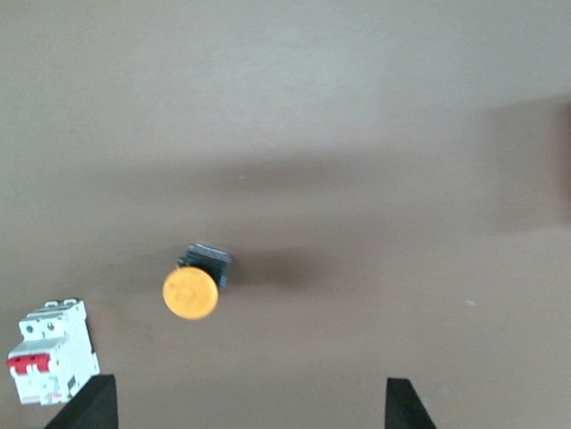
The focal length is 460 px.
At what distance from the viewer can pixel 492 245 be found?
0.408 metres

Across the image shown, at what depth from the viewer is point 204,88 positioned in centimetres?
37.7

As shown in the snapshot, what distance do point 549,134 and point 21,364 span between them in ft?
1.534

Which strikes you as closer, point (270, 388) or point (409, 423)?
point (409, 423)

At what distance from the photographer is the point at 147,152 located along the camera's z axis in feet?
1.268

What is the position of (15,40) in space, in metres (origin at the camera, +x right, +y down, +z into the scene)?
(-0.216, -0.139, 0.368)

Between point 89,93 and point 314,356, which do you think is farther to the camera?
point 314,356

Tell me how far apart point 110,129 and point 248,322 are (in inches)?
8.12

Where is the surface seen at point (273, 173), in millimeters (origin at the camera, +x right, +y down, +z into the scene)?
(-11, -35, 392)

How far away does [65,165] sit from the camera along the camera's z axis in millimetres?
388

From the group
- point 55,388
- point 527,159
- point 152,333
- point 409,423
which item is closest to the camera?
point 409,423

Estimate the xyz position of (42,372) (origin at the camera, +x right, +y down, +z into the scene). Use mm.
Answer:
(-190, 123, 352)

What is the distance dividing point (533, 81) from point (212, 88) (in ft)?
0.874

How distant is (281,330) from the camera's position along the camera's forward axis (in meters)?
0.420

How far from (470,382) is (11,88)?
0.485m

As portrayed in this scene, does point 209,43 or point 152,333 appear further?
point 152,333

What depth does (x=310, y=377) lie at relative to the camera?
430mm

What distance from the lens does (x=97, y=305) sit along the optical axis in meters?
0.412

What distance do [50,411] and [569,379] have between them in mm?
501

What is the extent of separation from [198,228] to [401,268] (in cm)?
18.3

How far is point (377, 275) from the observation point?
0.411m

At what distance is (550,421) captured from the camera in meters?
0.444

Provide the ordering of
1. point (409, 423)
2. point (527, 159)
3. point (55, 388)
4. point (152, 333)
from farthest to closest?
point (152, 333) → point (527, 159) → point (55, 388) → point (409, 423)
